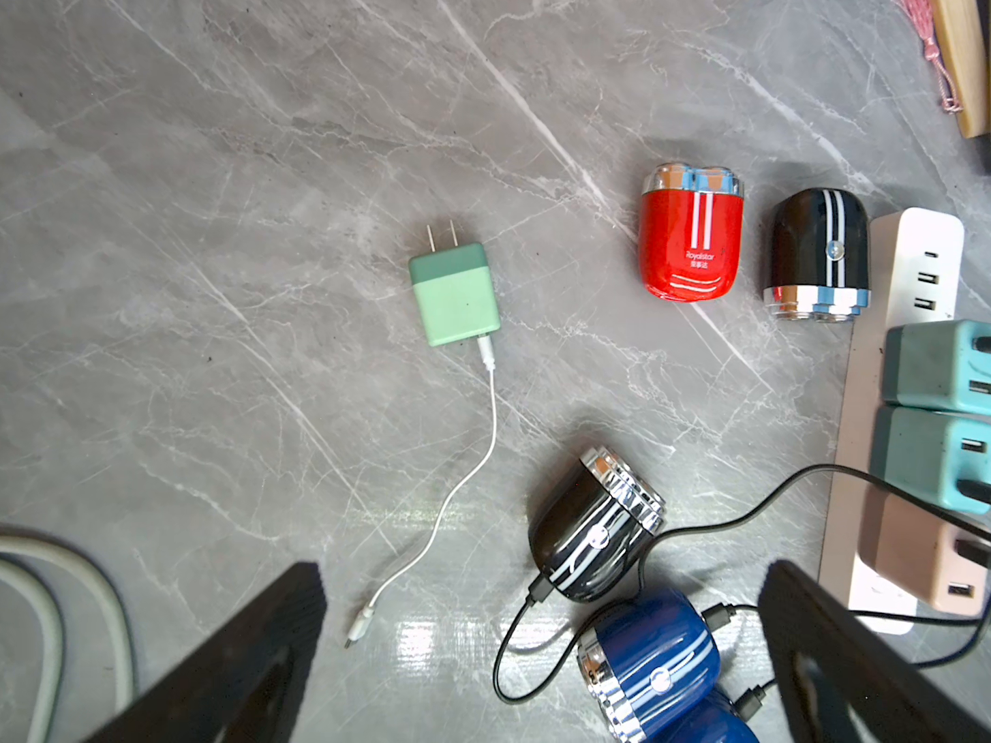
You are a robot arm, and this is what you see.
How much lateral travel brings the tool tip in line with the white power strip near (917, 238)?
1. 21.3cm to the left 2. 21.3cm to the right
2.
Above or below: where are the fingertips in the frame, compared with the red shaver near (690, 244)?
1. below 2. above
1.
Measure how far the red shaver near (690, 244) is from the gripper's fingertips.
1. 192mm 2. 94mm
1.
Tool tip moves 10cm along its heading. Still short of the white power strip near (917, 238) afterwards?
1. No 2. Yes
2.
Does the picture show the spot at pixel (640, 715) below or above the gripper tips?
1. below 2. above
1.
